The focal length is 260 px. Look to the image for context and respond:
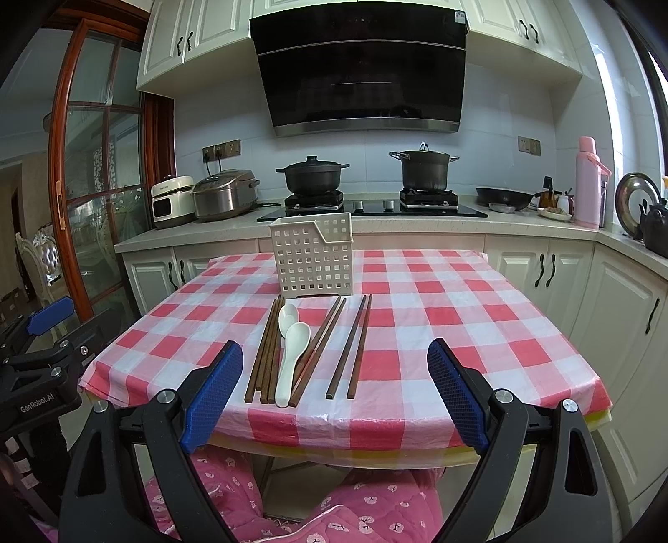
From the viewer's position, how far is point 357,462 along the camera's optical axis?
0.842ft

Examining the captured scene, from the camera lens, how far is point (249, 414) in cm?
24.5

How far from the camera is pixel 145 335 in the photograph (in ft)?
1.260

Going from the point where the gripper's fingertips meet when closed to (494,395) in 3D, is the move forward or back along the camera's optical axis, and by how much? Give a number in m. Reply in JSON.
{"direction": "back", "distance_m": 0.061}

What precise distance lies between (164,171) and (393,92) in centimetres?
138.5

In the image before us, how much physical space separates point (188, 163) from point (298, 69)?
896mm

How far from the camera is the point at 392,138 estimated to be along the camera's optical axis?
1153 millimetres

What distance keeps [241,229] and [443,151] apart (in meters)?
1.058

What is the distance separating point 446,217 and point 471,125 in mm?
798

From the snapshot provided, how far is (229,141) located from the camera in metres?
1.223

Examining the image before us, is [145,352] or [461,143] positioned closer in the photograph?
[145,352]

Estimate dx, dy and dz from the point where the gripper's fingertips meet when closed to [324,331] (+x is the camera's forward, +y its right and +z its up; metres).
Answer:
(0.257, -0.019, -0.048)

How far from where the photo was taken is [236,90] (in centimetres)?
110.0

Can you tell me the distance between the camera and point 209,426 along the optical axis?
74mm

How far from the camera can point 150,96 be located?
991mm

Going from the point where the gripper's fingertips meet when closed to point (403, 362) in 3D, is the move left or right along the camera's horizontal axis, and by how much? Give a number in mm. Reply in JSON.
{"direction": "right", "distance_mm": 85}

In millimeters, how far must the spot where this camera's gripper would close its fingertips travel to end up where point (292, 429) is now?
176

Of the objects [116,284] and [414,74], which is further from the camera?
[116,284]

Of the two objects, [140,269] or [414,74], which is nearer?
[414,74]

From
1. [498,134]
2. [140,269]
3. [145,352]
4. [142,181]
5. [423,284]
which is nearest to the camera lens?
[145,352]

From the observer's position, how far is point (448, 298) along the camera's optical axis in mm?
451

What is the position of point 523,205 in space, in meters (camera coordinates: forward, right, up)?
(0.928, 0.867, 0.328)

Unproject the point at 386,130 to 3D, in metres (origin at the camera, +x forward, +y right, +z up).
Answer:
(1.139, 0.259, 0.737)

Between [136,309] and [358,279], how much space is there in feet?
4.600

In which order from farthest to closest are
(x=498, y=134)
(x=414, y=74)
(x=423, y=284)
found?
1. (x=498, y=134)
2. (x=414, y=74)
3. (x=423, y=284)

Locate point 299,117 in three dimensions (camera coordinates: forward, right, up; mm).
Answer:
(1043, -172, 744)

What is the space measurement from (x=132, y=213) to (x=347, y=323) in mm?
1662
